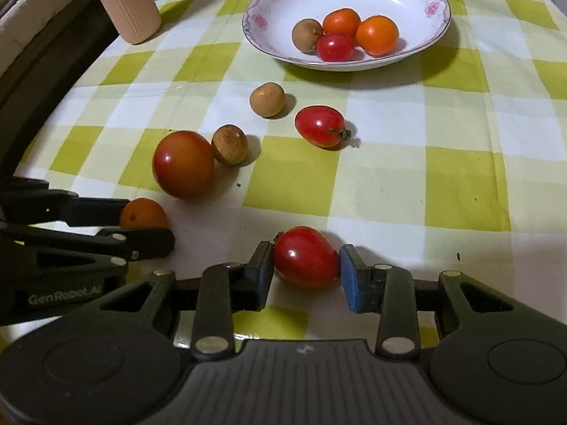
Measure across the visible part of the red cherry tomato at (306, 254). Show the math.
Real span ≈ 2.8 cm
Edge pixels: (306, 226), (306, 288)
Apparent span = 288 - 226 = 62 px
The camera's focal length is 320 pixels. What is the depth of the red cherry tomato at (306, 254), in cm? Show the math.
Distance from the camera = focal length × real span / apparent span = 320 × 2.8 / 62 = 14.5 cm
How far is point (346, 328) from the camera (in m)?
0.150
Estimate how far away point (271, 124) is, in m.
0.228
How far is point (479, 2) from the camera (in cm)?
26.6
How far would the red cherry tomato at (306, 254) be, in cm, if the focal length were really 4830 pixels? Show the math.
Distance from the camera = focal length × real span / apparent span = 4830 × 2.8 / 62 = 218.1 cm
